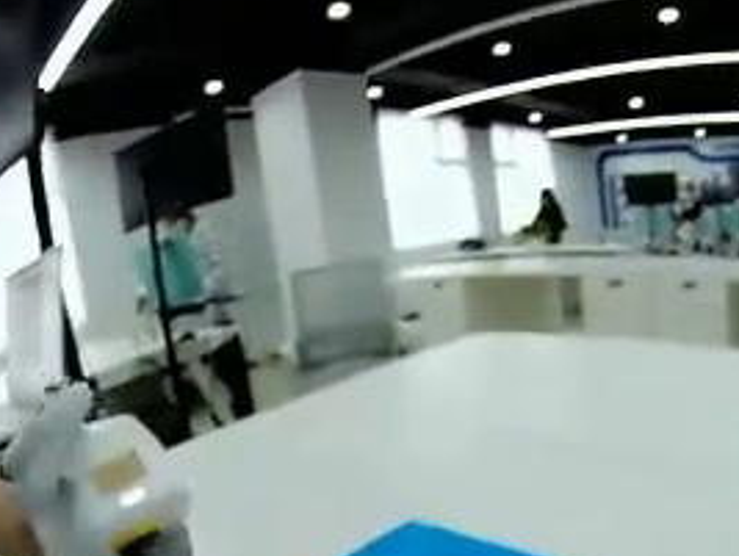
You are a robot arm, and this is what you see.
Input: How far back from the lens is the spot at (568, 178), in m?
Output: Roughly 6.456 metres.
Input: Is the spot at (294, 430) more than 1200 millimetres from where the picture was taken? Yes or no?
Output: No
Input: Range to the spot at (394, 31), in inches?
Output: Its depth is about 165.4 inches.
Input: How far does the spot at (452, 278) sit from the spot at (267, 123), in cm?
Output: It comes to 217.1 centimetres.
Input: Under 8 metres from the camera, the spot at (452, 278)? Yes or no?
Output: Yes
